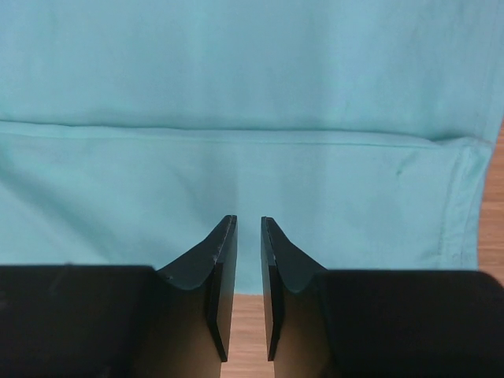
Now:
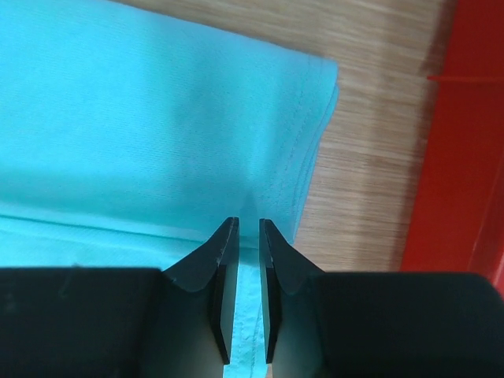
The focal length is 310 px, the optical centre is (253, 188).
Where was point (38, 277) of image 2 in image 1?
on the gripper
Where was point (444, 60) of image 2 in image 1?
out of view
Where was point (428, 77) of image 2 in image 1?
out of view
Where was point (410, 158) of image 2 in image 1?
out of view
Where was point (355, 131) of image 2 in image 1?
out of view
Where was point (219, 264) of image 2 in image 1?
on the gripper
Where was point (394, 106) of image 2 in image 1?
out of view
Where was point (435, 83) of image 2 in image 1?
out of view
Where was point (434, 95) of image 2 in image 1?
out of view
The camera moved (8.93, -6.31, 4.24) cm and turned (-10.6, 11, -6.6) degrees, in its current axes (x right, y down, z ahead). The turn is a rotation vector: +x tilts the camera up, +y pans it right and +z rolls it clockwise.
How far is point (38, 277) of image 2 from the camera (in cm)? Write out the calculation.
Match in image 1: it moves with the camera, so can't triangulate
Depth by eye ≈ 3.5 cm
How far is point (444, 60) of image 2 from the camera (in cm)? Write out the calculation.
Match in image 1: out of view, so can't triangulate
Depth by eye ≈ 16.2 cm
